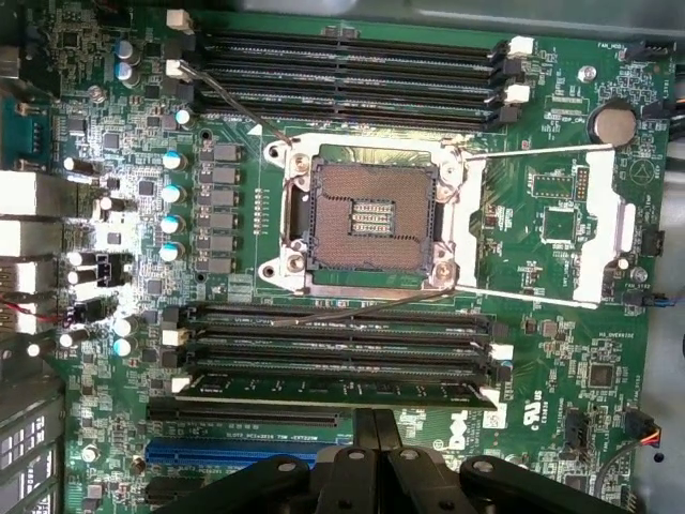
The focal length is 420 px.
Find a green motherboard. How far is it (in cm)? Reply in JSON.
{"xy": [567, 353], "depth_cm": 20.8}
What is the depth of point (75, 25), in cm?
19.1
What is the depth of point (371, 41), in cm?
19.3
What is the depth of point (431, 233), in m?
0.200
